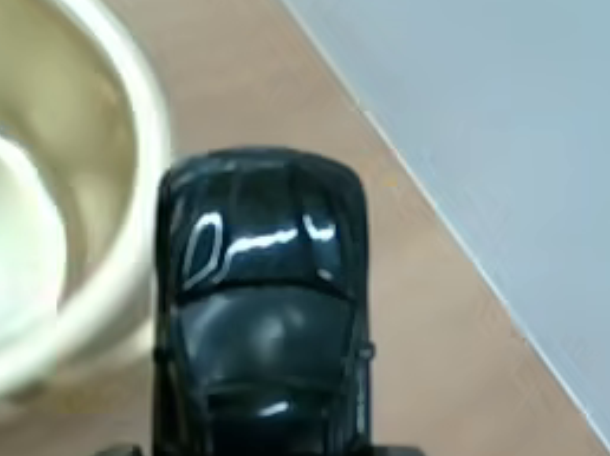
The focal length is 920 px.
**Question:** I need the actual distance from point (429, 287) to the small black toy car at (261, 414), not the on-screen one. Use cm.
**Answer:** The Euclidean distance from point (429, 287) to the small black toy car at (261, 414) measures 27.3 cm.

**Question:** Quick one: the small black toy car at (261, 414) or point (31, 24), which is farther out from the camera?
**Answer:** Between the small black toy car at (261, 414) and point (31, 24), the one that lies farther from the camera is point (31, 24).

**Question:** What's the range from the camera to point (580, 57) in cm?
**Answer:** From where the picture was taken, point (580, 57) is about 30.6 cm away.

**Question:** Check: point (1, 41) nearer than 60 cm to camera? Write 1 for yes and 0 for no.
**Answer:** 1

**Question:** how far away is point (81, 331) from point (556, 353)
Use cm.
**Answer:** Measured in 3D, the distance from point (556, 353) to point (81, 331) is 20.3 cm.

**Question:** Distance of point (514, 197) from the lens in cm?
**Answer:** The z-distance from the camera to point (514, 197) is 35.2 cm.

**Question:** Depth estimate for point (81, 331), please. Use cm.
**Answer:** Looking through the camera, point (81, 331) is about 23.4 cm away.

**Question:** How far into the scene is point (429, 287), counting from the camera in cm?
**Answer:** The distance between the lens and point (429, 287) is 37.2 cm.

